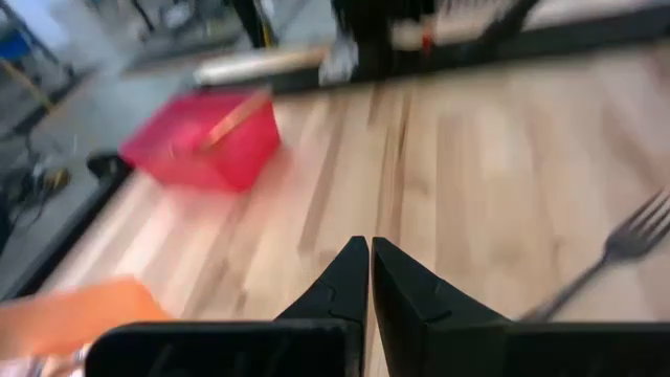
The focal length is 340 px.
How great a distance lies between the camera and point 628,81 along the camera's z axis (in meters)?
0.359

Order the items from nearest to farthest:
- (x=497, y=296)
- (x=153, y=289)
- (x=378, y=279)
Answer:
(x=378, y=279) < (x=497, y=296) < (x=153, y=289)

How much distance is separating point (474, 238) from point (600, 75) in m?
0.262

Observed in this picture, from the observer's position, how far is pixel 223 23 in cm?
371.8

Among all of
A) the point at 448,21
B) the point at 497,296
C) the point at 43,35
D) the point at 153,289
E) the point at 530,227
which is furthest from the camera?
the point at 43,35

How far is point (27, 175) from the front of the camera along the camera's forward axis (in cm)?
249.6

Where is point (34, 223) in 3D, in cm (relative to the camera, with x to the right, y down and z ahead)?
(-193.6, 20.4, 213.7)

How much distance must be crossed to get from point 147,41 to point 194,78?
14.004 feet

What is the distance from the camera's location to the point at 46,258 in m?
0.412

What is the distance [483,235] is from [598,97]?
215mm

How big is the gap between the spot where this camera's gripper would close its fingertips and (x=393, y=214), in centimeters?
22.2

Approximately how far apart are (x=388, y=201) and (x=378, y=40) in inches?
9.61

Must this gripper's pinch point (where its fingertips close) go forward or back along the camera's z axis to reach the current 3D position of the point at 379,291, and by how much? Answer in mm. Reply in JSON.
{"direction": "back", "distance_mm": 22}

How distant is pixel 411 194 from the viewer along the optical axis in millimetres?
337

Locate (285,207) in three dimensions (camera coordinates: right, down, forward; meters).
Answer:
(-0.058, 0.018, 0.374)

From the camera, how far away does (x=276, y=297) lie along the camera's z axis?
0.987 feet

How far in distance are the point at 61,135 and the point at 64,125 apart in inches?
8.18

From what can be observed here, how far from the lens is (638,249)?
242 mm

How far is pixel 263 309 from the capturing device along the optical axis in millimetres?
296

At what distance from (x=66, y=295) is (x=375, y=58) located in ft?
1.427

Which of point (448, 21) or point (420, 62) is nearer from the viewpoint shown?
point (420, 62)

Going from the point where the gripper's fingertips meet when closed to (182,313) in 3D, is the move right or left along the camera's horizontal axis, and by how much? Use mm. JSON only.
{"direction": "left", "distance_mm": 156}

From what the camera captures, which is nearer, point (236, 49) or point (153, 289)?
point (153, 289)

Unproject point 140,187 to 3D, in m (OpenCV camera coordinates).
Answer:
(-0.282, -0.005, 0.481)

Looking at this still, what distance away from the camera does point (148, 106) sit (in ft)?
9.370

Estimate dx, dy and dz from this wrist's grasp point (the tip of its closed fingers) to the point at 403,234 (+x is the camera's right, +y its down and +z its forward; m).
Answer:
(0.050, 0.020, 0.200)

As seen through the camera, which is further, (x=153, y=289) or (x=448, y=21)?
(x=448, y=21)
